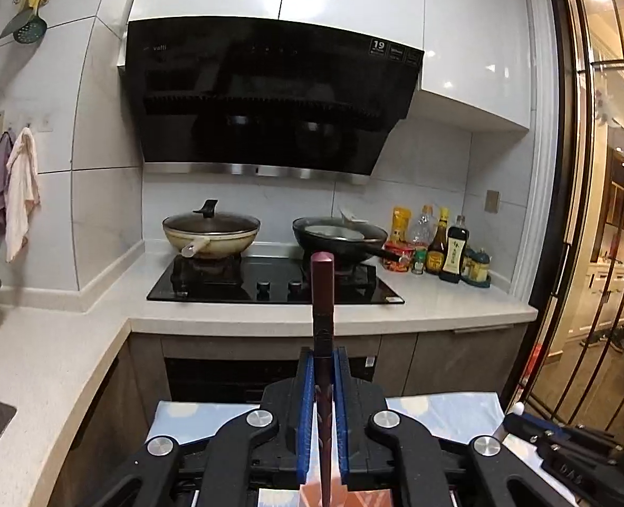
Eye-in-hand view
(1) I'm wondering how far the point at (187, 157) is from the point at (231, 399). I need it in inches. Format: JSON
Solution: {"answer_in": 33.1}
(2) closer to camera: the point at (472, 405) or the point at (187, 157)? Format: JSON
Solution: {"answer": "point at (472, 405)"}
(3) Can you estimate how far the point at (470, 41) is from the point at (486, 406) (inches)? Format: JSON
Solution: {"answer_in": 44.5}
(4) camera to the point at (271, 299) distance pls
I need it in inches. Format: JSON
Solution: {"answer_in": 34.7}
